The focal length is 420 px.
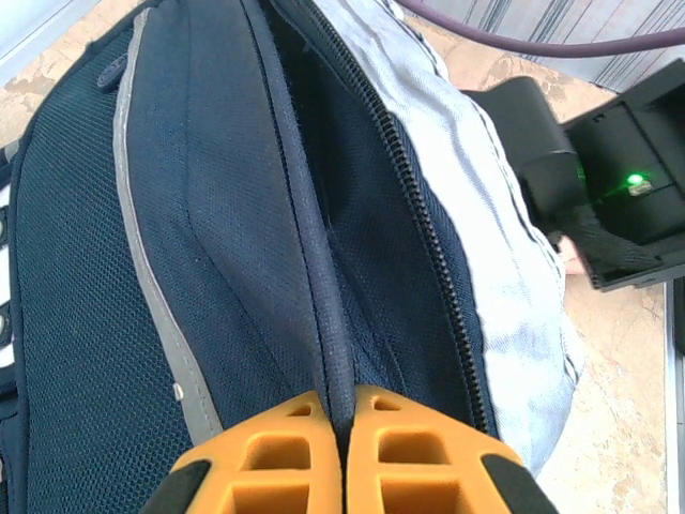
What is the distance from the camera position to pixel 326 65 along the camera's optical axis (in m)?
0.103

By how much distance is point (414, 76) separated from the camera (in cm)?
10.1

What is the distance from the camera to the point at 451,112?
0.325 feet

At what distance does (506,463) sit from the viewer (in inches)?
2.38

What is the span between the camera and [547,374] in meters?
0.102

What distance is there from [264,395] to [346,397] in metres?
0.040

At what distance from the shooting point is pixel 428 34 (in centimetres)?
55.3

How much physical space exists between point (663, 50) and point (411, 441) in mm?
711

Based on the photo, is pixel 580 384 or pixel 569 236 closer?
pixel 569 236

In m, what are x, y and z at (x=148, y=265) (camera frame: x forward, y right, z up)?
(0.133, -0.061, -0.003)

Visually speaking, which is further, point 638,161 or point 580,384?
point 580,384

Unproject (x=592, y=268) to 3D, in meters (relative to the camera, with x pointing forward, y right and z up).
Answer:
(0.189, 0.116, -0.006)

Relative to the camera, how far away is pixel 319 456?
2.51 inches

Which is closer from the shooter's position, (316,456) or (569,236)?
(316,456)

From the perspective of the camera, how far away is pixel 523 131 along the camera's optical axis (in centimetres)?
14.3

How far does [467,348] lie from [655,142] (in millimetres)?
155
